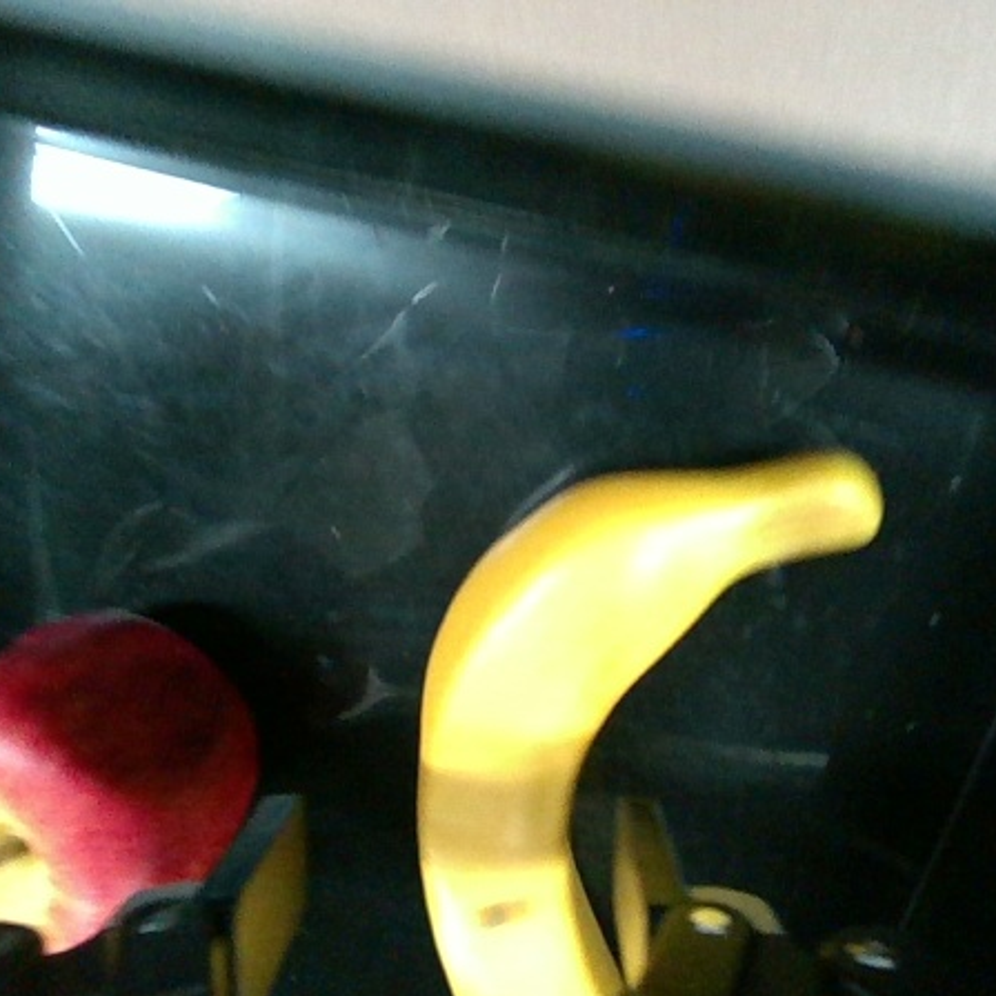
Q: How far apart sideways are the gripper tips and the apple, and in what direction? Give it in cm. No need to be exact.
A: left by 7
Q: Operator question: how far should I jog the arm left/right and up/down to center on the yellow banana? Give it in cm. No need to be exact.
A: right by 3 and up by 6
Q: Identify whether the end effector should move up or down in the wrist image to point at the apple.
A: up
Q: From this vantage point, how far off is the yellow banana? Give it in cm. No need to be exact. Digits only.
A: 15
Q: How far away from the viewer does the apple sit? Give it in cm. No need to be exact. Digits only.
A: 15
